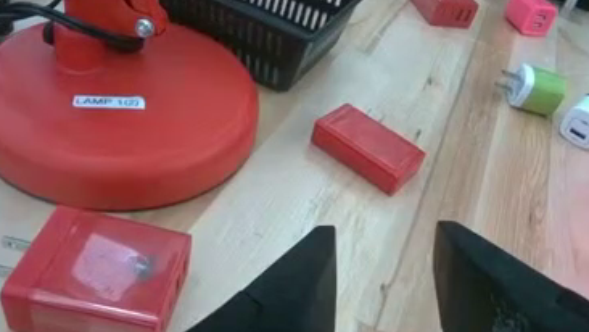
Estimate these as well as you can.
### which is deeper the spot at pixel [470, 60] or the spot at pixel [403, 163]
The spot at pixel [470, 60]

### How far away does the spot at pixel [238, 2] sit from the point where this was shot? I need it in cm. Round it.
Approximately 43cm

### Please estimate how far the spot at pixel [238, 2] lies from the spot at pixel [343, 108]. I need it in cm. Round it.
Approximately 16cm

